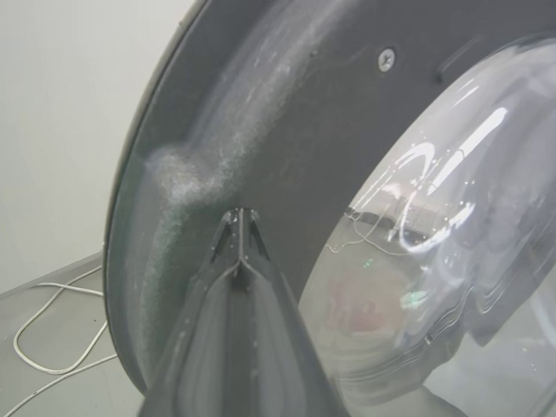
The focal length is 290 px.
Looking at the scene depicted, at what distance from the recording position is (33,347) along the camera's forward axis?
667mm

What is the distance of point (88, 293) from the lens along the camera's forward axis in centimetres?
84.5

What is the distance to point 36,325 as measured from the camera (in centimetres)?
72.3

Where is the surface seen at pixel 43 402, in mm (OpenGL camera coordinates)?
(-510, -427, -557)

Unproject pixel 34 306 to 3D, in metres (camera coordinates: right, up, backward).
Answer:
(-0.739, -0.300, -0.779)

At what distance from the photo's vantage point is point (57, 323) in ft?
2.42

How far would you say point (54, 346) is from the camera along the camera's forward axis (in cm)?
67.9

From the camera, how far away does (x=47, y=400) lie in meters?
0.56

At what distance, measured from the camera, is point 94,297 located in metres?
0.83

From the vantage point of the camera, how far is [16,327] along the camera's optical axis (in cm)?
71.0

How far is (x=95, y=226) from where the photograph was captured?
2.820 ft
